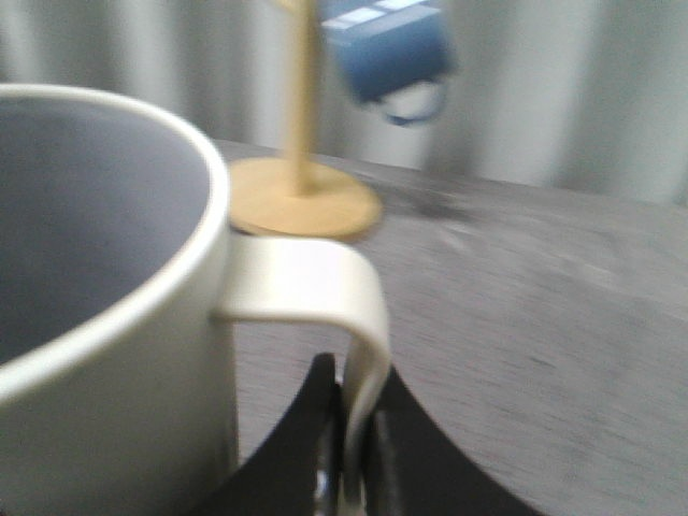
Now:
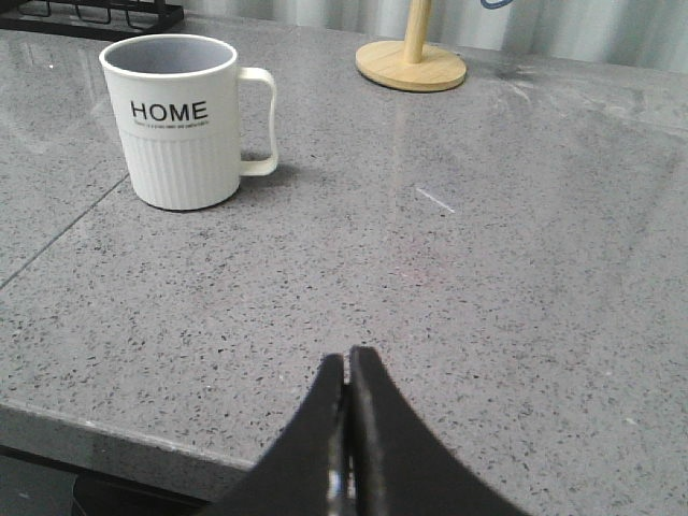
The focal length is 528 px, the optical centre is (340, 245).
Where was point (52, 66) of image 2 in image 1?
out of view
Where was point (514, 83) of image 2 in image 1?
[443, 225]
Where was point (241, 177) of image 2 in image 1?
out of view
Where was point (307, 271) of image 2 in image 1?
out of view
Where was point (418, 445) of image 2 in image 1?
on the gripper
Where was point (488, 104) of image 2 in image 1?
[408, 268]
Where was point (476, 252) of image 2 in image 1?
out of view
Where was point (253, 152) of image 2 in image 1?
out of view
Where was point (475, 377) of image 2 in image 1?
out of view
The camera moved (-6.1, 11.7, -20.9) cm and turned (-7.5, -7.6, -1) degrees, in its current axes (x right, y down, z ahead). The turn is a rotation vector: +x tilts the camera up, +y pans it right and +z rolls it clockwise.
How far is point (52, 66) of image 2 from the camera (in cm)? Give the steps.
Match in image 1: out of view, so can't triangulate
Estimated depth ≈ 55.4 cm
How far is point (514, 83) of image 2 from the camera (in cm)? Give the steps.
Match in image 1: (443, 225)
Lens distortion: small
Corrected for the turn = (443, 225) rotated by (7.5, 7.6, 1) degrees = (521, 155)
Disparity in y = 155 - 83 = 72 px
Pixels from centre = 155 - 245 = -90 px
Depth = (focal length · move down - pixels from centre · move ahead) / disparity = (528 · 11.7 - (-90) · (-20.9)) / 72 = (6177.6 - 1881) / 72 = 4296.6 / 72 = 59.7 cm
